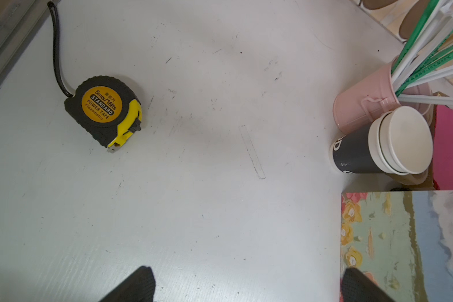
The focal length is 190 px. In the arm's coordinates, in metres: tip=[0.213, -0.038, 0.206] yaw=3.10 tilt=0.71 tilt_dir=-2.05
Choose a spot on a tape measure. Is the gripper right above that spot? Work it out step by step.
Tape measure: pixel (104, 110)
Going straight down, the gripper lands at: (198, 231)
Offset right in the image ≈ -0.118 m
Offset up in the image ≈ 0.138 m
Image right, in the arm's axes = (cos(yaw), sin(yaw)) = (cos(3.10), sin(3.10)) = (-0.999, 0.042)
Image up, in the arm's axes = (-sin(yaw), cos(yaw)) = (-0.042, -0.999)
Move = offset right · image right + offset up · image up = -0.118 · (-0.999, 0.042) + 0.138 · (-0.042, -0.999) = (0.112, -0.143) m
New position = tip + move = (0.213, -0.038) + (0.112, -0.143) = (0.325, -0.181) m
Length of the move = √(0.112² + (-0.143)²) = 0.182 m
Lined up (within 0.02 m)? 0.182 ≥ 0.02, so no
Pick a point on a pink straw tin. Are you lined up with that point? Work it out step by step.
Pink straw tin: pixel (359, 106)
Going straight down, the gripper lands at: (198, 231)
Offset right in the image ≈ 0.252 m
Offset up in the image ≈ 0.189 m
Image right, in the arm's axes = (cos(yaw), sin(yaw)) = (cos(3.10), sin(3.10)) = (-0.999, 0.042)
Image up, in the arm's axes = (-sin(yaw), cos(yaw)) = (-0.042, -0.999)
Move = offset right · image right + offset up · image up = 0.252 · (-0.999, 0.042) + 0.189 · (-0.042, -0.999) = (-0.260, -0.178) m
New position = tip + move = (0.213, -0.038) + (-0.260, -0.178) = (-0.047, -0.216) m
Length of the move = √((-0.260)² + (-0.178)²) = 0.315 m
Lined up (within 0.02 m)? 0.315 ≥ 0.02, so no
